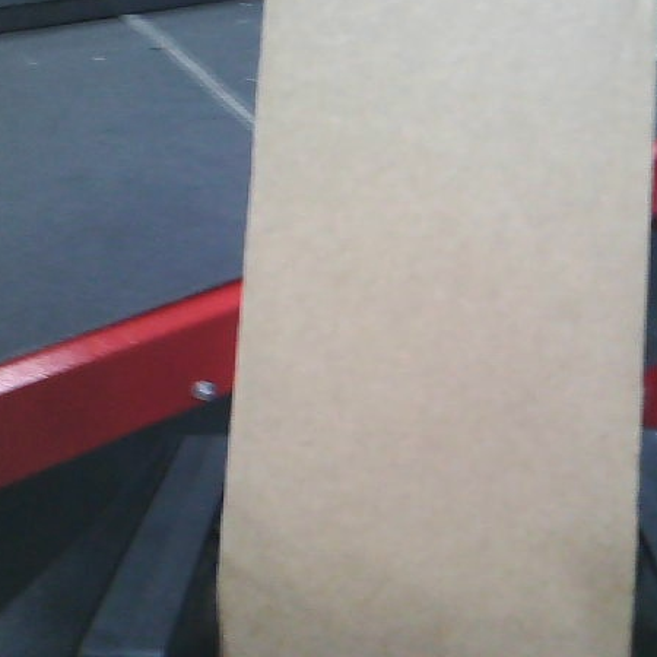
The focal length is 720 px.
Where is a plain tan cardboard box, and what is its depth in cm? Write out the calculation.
Location: (437, 419)
Endpoints: (244, 298), (643, 315)
Size in the image = √((643 - 244)² + (315 - 298)²) = 399 px
Actual size ≈ 5.0 cm
Distance from the camera = focal length × actual size / size in the image = 720 × 5.0 / 399 = 9.0 cm
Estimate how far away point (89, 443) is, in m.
0.605
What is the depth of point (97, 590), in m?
0.075
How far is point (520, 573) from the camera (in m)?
0.087
